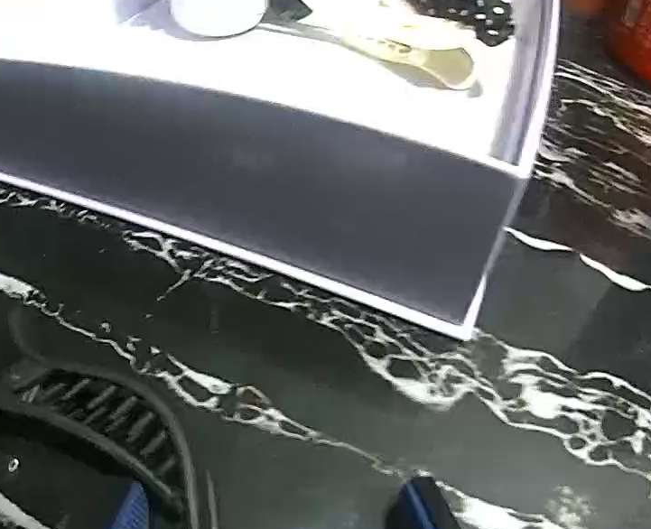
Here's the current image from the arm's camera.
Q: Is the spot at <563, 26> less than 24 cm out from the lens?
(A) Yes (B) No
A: B
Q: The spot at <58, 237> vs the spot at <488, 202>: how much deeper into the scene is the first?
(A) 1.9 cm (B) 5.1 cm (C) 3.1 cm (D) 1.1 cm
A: B
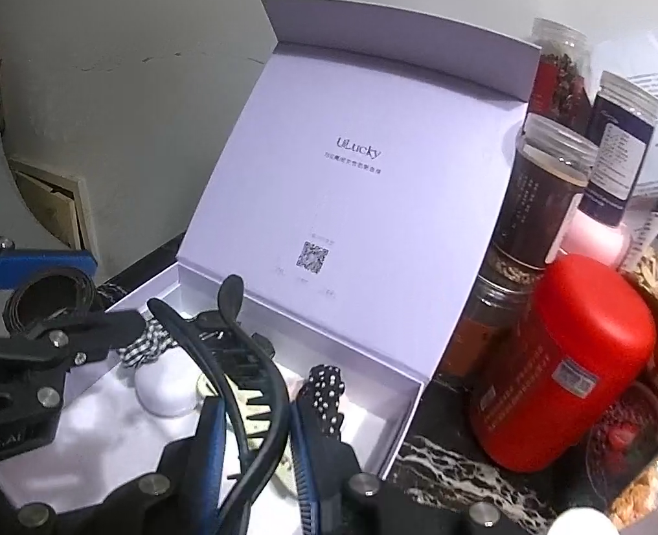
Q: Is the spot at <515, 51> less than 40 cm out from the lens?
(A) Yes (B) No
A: A
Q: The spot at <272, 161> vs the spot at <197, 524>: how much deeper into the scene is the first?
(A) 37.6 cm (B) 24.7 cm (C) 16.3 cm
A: B
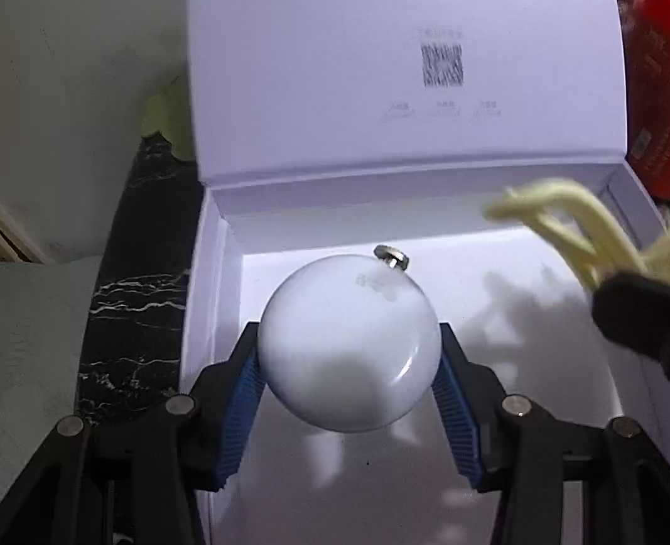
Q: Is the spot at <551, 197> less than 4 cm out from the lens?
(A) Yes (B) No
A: B
